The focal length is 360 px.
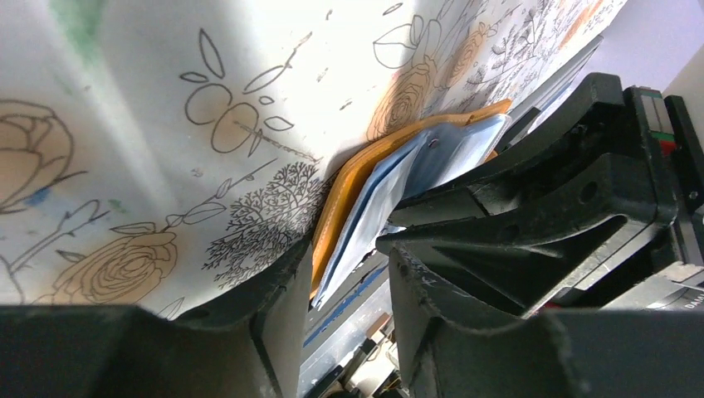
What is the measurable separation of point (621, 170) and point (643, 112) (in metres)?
0.032

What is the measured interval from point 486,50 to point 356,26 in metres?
0.107

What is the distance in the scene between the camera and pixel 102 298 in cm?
8.1

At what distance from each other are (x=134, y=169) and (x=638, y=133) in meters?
0.143

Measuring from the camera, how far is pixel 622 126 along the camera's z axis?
125 mm

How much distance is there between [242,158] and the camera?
0.284 feet

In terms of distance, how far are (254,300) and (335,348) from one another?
388 millimetres

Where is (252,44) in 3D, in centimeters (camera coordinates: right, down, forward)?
(-1.9, -3.0, 6.8)

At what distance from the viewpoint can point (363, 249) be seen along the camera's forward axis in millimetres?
191

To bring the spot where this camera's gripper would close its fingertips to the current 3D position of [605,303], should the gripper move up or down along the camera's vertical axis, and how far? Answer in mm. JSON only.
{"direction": "down", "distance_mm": 19}

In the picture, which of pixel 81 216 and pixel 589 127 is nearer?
pixel 81 216

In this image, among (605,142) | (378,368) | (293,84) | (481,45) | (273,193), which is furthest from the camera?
(378,368)

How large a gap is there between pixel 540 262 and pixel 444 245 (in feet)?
0.131

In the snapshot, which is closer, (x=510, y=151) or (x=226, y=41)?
(x=226, y=41)

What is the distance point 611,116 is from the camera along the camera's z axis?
12.9 cm

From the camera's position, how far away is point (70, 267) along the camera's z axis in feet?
0.225

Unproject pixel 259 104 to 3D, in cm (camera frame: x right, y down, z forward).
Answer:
(-2.1, -2.2, 7.9)

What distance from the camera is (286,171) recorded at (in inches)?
4.14

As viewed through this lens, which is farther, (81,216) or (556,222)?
(556,222)

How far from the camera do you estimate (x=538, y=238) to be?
12.3cm

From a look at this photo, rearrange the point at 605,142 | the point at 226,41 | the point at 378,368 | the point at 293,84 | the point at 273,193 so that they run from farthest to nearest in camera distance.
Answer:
1. the point at 378,368
2. the point at 605,142
3. the point at 273,193
4. the point at 293,84
5. the point at 226,41

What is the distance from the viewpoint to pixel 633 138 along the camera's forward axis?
0.116 metres

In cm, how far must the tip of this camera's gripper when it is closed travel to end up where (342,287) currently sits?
12.4

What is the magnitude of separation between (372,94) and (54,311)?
9.9 centimetres

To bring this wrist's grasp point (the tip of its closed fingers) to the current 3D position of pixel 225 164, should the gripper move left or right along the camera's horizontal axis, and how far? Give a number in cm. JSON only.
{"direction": "left", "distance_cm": 2.8}

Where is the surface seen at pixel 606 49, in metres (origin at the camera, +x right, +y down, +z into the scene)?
(0.372, -0.226, 0.520)

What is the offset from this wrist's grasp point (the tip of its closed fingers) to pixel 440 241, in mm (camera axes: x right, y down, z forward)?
(42, -1, 14)
